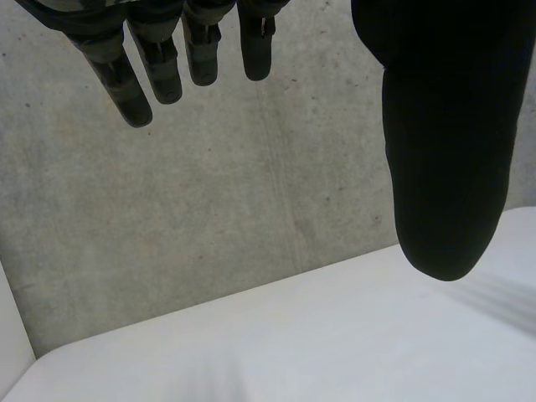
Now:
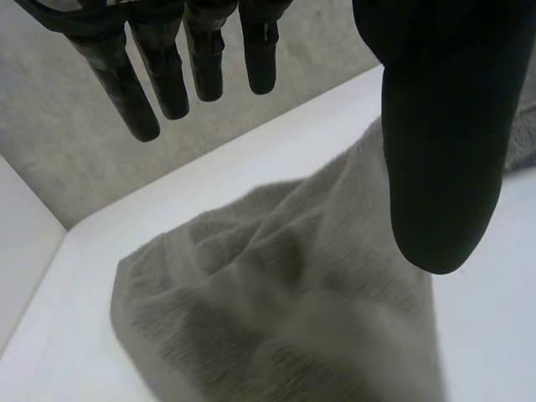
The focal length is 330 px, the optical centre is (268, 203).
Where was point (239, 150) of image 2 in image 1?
[226, 314]
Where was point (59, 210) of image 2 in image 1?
[36, 334]
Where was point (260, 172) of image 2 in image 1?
[234, 357]
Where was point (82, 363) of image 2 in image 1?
out of view
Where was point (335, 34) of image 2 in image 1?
[340, 217]
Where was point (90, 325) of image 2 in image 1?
out of view
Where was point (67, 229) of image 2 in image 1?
[36, 357]
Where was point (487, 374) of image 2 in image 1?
out of view
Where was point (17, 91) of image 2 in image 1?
[43, 222]
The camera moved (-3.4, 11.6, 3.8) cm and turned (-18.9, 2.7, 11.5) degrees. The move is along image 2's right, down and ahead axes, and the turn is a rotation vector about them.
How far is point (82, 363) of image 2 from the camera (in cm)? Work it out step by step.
Match in image 1: out of view, so can't triangulate
Depth by eye ≈ 29.9 cm
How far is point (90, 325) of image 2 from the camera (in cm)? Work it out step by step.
Match in image 1: out of view, so can't triangulate
Depth by eye ≈ 34.6 cm
